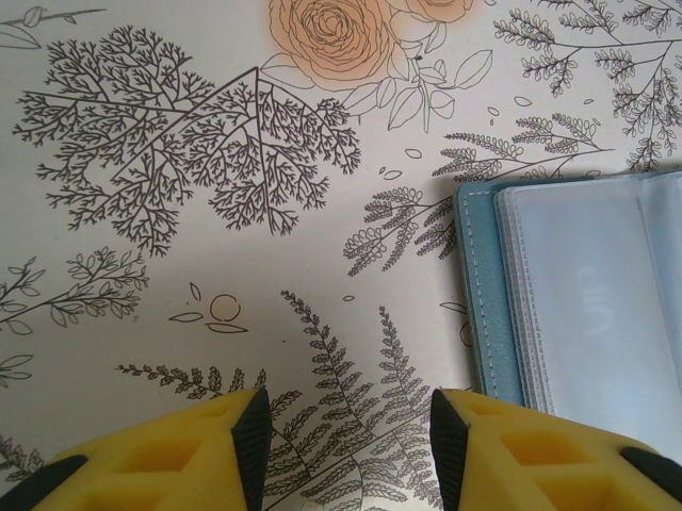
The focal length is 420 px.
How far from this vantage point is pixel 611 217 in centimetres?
13.3

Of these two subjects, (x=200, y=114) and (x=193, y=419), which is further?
(x=200, y=114)

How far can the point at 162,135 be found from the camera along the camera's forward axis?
108 mm

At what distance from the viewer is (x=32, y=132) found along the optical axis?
0.328ft

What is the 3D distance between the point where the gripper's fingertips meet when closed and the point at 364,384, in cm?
2.3

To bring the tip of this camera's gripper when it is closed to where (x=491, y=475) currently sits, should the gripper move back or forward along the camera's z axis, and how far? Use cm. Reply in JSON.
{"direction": "back", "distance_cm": 3.5}

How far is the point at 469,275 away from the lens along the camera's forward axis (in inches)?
4.72

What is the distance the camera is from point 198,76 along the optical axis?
4.44 inches

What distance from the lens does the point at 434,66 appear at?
134 mm

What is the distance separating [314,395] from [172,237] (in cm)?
5.6

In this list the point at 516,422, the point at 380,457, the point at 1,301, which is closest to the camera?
the point at 516,422

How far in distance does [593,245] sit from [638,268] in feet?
0.067

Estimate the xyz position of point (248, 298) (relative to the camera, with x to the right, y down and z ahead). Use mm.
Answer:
(-25, 11, 110)

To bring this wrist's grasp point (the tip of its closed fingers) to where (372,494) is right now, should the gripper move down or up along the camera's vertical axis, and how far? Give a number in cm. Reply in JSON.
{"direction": "down", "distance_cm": 3.1}

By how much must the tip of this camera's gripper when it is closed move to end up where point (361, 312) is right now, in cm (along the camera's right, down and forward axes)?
(0.3, -1.8, 2.4)

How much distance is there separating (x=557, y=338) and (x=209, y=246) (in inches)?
4.04

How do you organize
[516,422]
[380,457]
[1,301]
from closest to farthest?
[516,422] < [1,301] < [380,457]

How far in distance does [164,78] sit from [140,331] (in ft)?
0.219

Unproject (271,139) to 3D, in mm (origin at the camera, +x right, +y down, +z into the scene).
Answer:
(-21, -33, 116)

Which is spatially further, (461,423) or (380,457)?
(380,457)

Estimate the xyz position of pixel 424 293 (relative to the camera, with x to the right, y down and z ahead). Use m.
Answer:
(0.024, 0.011, 0.124)

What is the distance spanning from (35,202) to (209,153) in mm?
42

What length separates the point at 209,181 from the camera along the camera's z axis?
11.0 centimetres

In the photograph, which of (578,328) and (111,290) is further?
(578,328)

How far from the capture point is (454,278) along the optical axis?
0.127m

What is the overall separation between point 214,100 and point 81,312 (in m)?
0.064

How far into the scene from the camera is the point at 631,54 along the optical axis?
0.160 meters
